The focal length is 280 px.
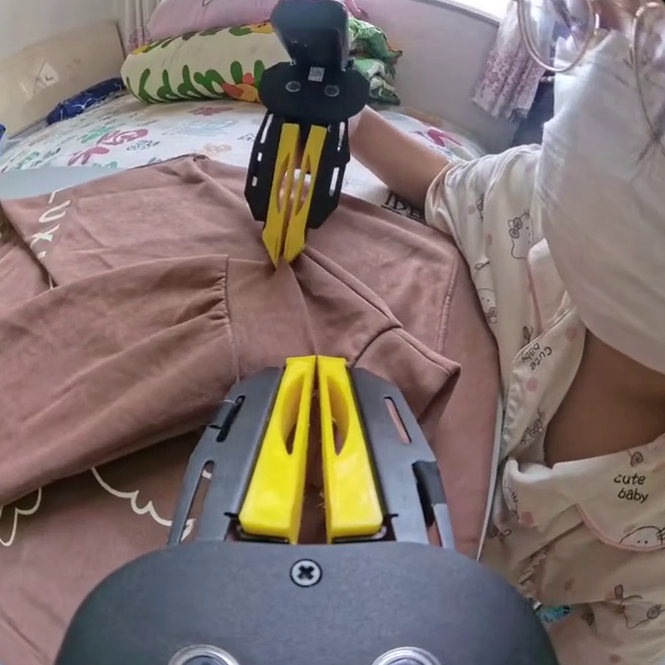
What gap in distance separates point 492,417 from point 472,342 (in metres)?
0.07

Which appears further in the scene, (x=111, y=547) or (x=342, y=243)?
(x=342, y=243)

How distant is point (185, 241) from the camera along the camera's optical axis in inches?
9.21

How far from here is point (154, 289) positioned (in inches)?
7.44

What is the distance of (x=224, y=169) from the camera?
32.7 centimetres

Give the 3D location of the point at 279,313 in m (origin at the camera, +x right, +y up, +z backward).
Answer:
(-0.037, 0.014, -0.195)

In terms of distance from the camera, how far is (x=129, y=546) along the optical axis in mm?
104

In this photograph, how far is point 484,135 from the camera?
1.06 m

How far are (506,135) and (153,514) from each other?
1.65m

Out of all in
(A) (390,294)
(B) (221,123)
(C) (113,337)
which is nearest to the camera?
(C) (113,337)

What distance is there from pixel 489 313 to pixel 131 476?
1.013ft

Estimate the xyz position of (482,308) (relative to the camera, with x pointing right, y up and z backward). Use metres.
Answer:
(0.145, 0.025, -0.251)

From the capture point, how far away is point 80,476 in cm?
11.9

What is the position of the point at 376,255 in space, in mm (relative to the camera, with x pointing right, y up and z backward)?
(43, 74, -265)

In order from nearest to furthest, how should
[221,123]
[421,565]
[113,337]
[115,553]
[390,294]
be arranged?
[421,565] < [115,553] < [113,337] < [390,294] < [221,123]

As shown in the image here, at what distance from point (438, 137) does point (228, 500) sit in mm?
1091

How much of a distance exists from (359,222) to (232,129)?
556 mm

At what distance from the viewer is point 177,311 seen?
0.18 meters

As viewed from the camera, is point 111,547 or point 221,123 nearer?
point 111,547

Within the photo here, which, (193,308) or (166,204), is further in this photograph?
(166,204)

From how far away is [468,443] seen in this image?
0.575ft

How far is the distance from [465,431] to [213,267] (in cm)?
22.7

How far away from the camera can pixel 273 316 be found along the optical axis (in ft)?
0.63
